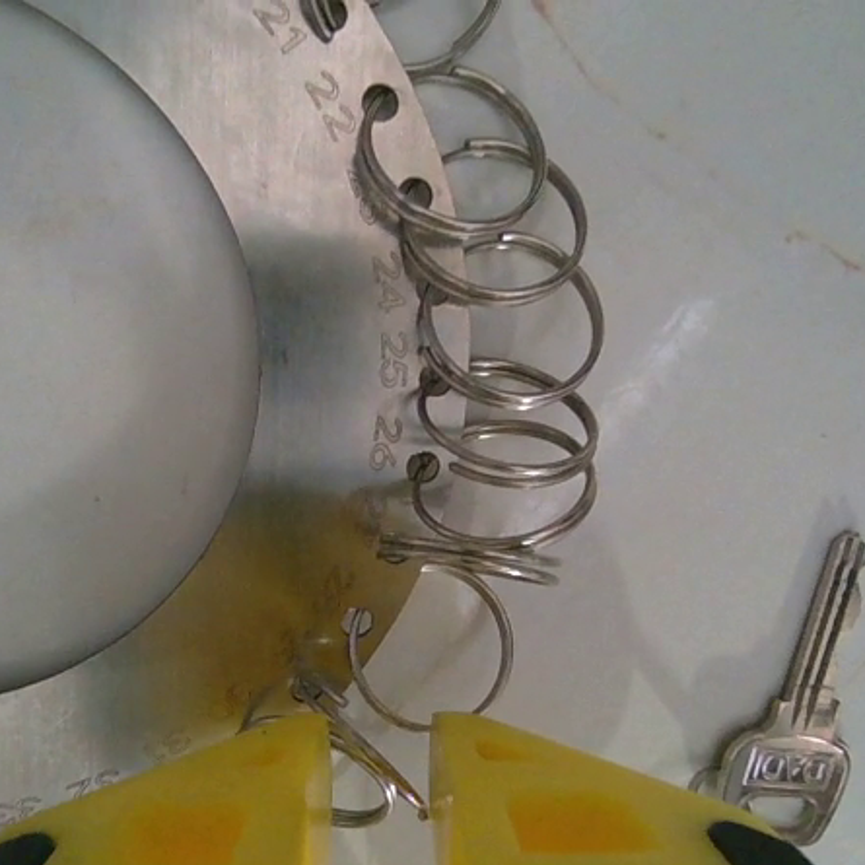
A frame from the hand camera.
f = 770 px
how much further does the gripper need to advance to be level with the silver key 2.0 cm
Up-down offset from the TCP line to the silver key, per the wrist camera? down: 2.3 cm
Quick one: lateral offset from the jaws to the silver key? right: 6.6 cm
